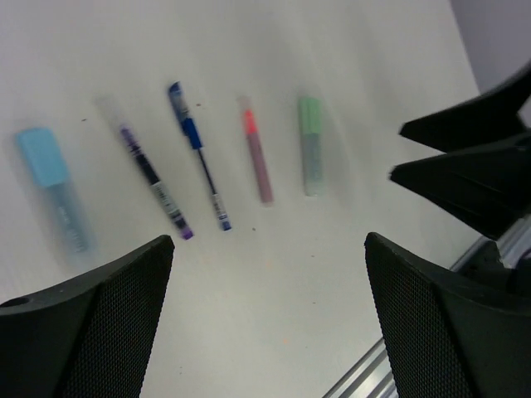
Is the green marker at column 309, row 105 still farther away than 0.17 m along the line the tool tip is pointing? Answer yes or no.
Yes
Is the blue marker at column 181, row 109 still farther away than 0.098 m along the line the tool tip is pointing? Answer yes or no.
Yes
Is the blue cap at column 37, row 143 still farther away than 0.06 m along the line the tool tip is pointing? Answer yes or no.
Yes
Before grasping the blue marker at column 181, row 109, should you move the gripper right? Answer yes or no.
No
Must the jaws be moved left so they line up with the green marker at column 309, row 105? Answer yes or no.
No
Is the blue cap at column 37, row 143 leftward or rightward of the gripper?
Left
